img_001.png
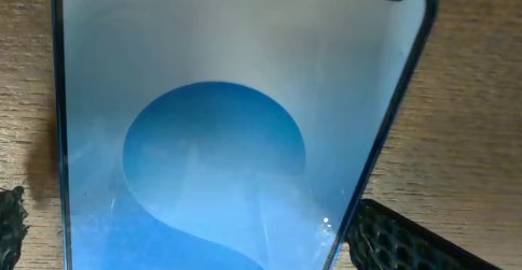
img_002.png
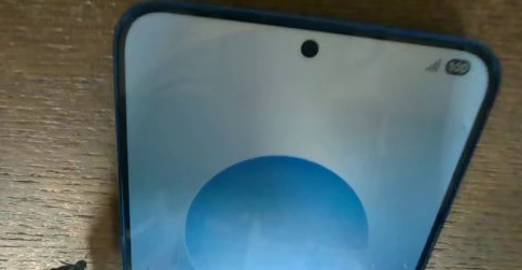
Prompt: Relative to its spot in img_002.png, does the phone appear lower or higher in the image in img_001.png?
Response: higher

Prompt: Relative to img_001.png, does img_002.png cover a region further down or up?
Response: up

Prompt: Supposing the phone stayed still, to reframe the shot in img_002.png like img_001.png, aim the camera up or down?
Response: down

